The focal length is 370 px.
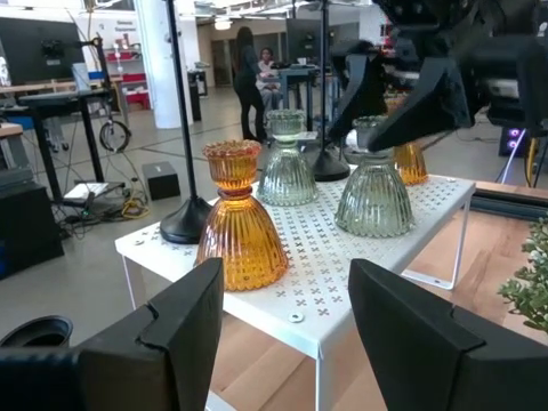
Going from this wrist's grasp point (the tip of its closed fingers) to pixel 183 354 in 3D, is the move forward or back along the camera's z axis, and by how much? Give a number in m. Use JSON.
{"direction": "back", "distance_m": 0.044}

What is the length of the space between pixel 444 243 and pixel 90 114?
3381mm

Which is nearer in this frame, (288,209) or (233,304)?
(233,304)

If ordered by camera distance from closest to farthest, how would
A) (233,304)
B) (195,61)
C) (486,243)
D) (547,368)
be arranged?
(547,368), (233,304), (486,243), (195,61)

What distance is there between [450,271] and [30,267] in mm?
2481

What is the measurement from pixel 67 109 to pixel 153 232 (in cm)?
304.1

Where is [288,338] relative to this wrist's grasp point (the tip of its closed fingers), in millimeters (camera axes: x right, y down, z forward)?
(4, 60, 112)

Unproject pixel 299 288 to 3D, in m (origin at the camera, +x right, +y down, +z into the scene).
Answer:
(0.018, 0.059, 0.263)

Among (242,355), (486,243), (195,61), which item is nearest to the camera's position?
(242,355)

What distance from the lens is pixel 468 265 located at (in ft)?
1.740

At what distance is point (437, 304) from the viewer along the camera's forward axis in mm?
77

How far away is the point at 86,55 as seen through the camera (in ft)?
9.760

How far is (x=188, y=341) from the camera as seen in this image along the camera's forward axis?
0.069 metres

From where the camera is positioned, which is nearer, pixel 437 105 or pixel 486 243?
pixel 437 105

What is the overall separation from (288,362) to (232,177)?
0.230 m

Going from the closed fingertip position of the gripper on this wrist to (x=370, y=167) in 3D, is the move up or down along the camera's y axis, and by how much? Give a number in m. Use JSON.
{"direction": "up", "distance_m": 0.053}

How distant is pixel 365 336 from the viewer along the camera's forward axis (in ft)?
0.311

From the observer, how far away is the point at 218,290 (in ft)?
0.309

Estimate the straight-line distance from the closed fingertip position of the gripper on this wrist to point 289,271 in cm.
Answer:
17.7

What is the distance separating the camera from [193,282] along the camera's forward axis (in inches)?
3.37

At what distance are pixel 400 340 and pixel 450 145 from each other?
4.530 metres

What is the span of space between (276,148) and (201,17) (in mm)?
5467

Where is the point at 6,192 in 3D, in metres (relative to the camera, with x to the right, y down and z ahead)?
(-1.601, -0.079, 2.110)

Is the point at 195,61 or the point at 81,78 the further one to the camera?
the point at 195,61

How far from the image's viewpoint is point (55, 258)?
2.342 m

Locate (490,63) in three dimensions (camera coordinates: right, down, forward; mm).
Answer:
(140, -92, 247)

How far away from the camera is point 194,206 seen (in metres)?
0.331
